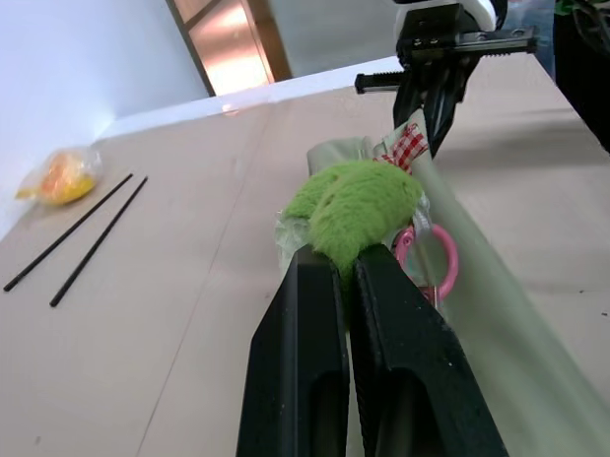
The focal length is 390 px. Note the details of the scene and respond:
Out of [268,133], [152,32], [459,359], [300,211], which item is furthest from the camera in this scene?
[152,32]

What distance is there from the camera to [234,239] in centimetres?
41.2

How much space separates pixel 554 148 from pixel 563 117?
0.062m

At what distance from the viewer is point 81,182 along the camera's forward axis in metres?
0.560

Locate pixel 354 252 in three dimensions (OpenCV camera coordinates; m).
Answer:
(0.010, 0.005, 0.081)

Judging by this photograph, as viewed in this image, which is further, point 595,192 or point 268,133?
point 268,133

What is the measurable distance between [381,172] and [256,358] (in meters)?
0.056

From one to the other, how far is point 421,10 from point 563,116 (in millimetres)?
277

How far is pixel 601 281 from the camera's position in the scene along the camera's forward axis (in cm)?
26.9

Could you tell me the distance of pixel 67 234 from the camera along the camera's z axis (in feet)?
1.689

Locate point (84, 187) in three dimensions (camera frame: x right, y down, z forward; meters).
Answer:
(-0.325, -0.061, 0.566)

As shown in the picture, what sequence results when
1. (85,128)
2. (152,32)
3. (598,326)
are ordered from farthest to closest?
(152,32)
(85,128)
(598,326)

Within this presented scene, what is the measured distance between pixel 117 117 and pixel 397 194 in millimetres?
872

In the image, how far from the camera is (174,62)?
105.6cm

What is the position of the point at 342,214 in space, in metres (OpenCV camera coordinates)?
(0.008, -0.003, 0.084)

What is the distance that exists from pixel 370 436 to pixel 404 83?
0.736 feet

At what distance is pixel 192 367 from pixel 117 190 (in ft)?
1.197

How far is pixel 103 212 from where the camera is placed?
1.753ft

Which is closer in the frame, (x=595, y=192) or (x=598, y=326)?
(x=598, y=326)

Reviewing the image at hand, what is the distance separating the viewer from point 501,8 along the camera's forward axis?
0.897ft

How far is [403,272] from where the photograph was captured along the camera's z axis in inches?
2.94

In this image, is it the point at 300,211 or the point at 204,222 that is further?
the point at 204,222

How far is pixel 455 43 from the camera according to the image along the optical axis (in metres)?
0.233
